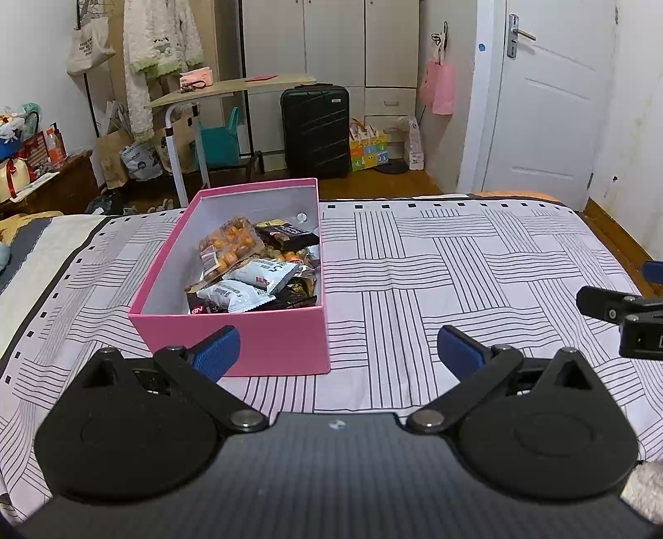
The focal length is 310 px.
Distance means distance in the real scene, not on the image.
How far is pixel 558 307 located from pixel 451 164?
1.255 metres

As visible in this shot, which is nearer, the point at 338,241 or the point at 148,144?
the point at 338,241

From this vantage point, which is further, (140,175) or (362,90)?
(362,90)

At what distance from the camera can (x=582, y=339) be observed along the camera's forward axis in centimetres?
31.6

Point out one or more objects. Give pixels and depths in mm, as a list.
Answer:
- table [232,89]: 828 mm
- door [551,104]: 1122 mm
- bed [456,270]: 446 mm
- snacks [257,270]: 311 mm
- suitcase [315,129]: 1525 mm
- box [279,343]: 282 mm

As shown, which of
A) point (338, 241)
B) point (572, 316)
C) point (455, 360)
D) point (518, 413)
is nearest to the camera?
point (518, 413)

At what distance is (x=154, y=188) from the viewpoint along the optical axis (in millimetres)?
1553

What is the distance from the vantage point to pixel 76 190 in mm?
899

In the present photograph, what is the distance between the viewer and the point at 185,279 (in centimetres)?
40.5

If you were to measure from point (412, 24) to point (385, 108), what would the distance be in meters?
0.587

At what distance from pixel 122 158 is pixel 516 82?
200.6 centimetres

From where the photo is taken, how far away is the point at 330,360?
309 mm

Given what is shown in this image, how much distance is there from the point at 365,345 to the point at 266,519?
1.073 feet

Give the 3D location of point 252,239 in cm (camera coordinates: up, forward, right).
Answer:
(2.3, 38.0, -10.4)

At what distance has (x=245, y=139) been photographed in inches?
63.34

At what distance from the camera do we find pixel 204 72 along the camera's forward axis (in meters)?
0.932

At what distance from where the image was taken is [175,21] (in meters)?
1.067

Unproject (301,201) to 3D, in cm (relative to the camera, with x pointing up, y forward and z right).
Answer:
(9.1, 50.1, -5.6)
